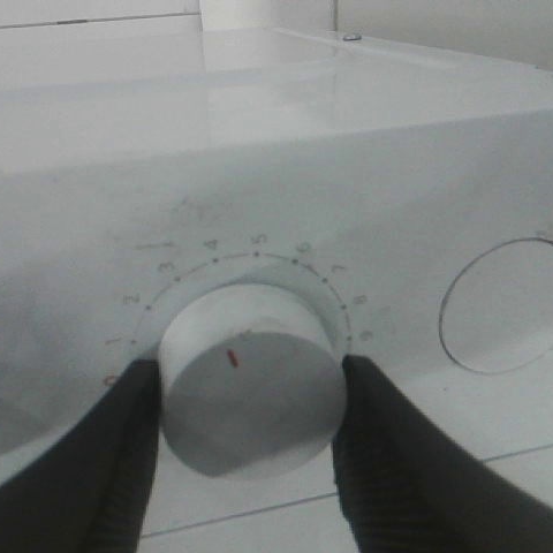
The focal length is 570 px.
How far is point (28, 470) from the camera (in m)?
0.077
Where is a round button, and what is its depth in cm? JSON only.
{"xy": [251, 375], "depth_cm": 10.6}
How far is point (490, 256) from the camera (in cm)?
12.7
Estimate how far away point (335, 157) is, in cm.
11.1
